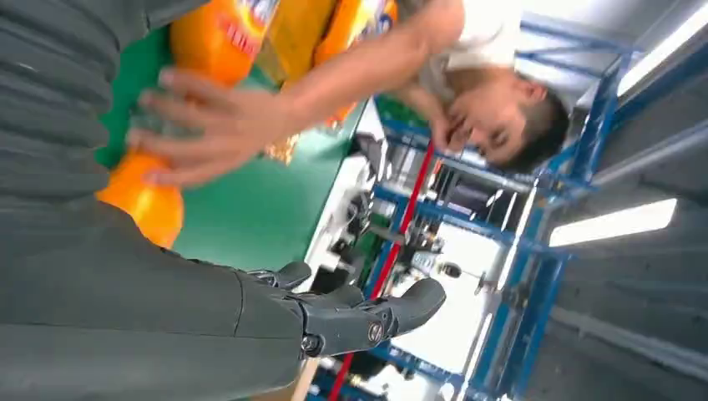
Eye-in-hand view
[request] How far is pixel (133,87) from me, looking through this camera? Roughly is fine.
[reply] Estimated at 0.34 m.
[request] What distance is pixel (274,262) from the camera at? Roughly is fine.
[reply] Around 0.81 m.
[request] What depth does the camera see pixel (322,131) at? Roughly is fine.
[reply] Approximately 0.82 m.
